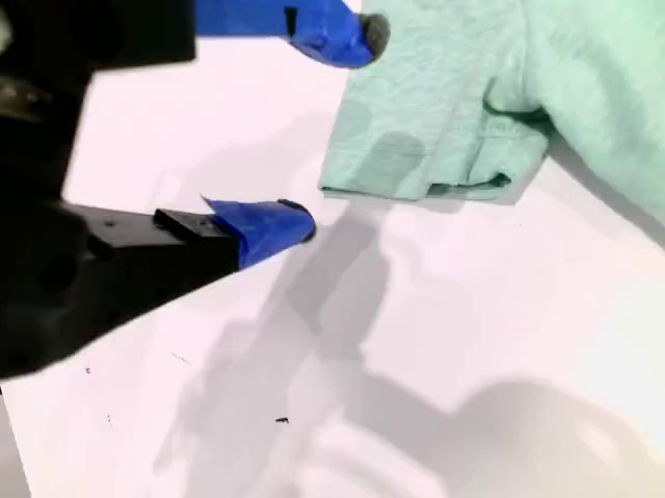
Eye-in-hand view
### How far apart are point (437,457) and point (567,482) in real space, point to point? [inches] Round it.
Straight line: 1 inch.

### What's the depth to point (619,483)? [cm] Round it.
Roughly 8 centimeters from the viewpoint.

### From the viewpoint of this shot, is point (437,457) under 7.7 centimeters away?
no

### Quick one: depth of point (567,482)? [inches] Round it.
I'd estimate 3 inches.

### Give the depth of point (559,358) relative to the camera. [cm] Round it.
The camera is 9 centimeters from point (559,358).

